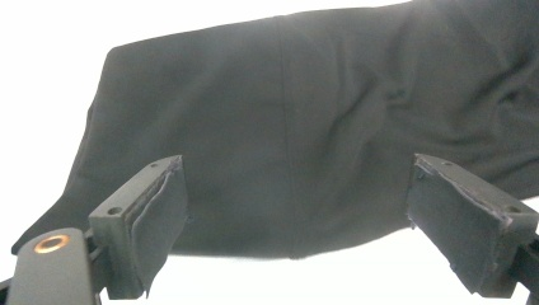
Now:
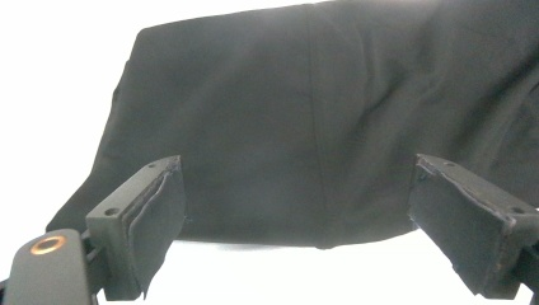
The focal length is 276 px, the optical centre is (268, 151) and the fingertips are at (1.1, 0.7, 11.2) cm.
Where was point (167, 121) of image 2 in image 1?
[142, 135]
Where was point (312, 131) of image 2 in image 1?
[284, 139]
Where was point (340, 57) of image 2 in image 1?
[312, 67]
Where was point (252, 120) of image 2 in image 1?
[227, 129]
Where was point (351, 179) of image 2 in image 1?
[323, 187]
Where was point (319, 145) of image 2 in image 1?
[291, 153]
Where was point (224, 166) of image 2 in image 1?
[202, 176]
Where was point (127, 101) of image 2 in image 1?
[103, 116]
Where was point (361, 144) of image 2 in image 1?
[333, 151]
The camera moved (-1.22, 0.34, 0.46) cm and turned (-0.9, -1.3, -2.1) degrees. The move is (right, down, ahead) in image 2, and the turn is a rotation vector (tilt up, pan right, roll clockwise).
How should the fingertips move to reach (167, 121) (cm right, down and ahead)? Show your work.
Match in image 1: (142, 135)
Lens distortion: small
Without the rotation = (142, 135) rotated by (0.9, 1.3, 2.1) degrees = (150, 126)
Shift in x = 150 - 167 = -17 px
Pixels from centre = 150 - 268 = -118 px
Depth = (focal length × move right - pixels from centre × move ahead) / shift = (276 × (-1.22) - (-118) × 0.46) / (-17) = (-336.72 - (-54.28)) / (-17) = -282.44 / (-17) = 16.6 cm
Right of the camera = (x - centre x) × depth / focal length = (167 - 268) × 16.6 / 276 = -6.1 cm
Down from the camera = (y - centre y) × depth / focal length = (121 - 151) × 16.6 / 276 = -1.8 cm
From the fingertips = (right, down, depth) - fingertips = (-6.1, -1.8, 16.6) - (1.1, 0.7, 11.2) = (-7.2, -2.5, 5.4) cm
Between the fingers? no
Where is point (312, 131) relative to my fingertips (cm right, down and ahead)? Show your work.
Match in image 1: (284, 139)
Lens distortion: small
Without the rotation = (284, 139) rotated by (0.9, 1.3, 2.1) degrees = (291, 135)
Shift in x = 291 - 312 = -21 px
Pixels from centre = 291 - 268 = 23 px
Depth = (focal length × move right - pixels from centre × move ahead) / shift = (276 × (-1.22) - 23 × 0.46) / (-21) = (-336.72 - 10.58) / (-21) = -347.3 / (-21) = 16.5 cm
Right of the camera = (x - centre x) × depth / focal length = (312 - 268) × 16.5 / 276 = 2.6 cm
Down from the camera = (y - centre y) × depth / focal length = (131 - 151) × 16.5 / 276 = -1.2 cm
From the fingertips = (right, down, depth) - fingertips = (2.6, -1.2, 16.5) - (1.1, 0.7, 11.2) = (1.5, -1.9, 5.3) cm
Between the fingers? no
